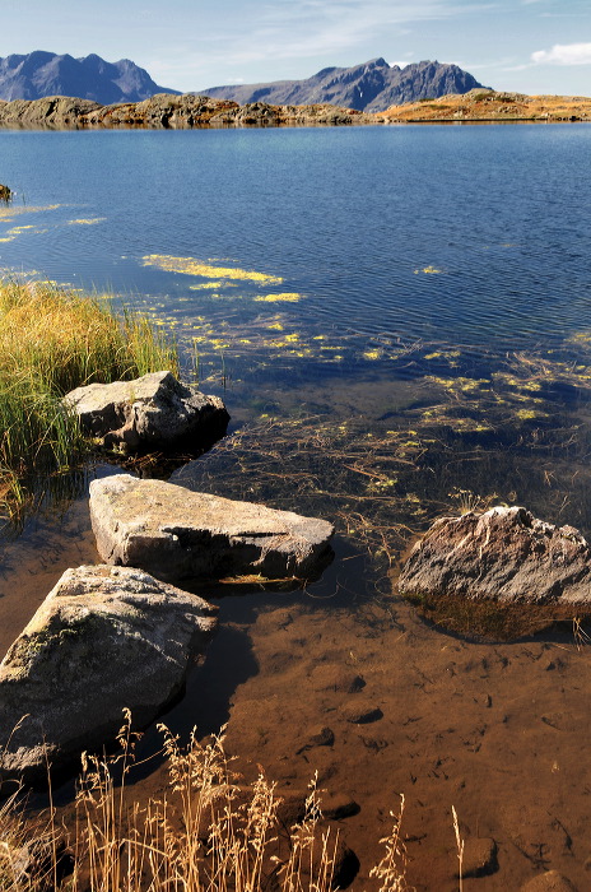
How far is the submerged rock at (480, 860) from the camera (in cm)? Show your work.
Edge pixels: (479, 837), (479, 877)
Physical size ≈ 29.3 cm
Apparent size = 877 − 837 = 40 px
Focal length ≈ 610 px
Depth = focal length × physical size ÷ apparent size = 610 × 29.3 ÷ 40 = 446.8 cm
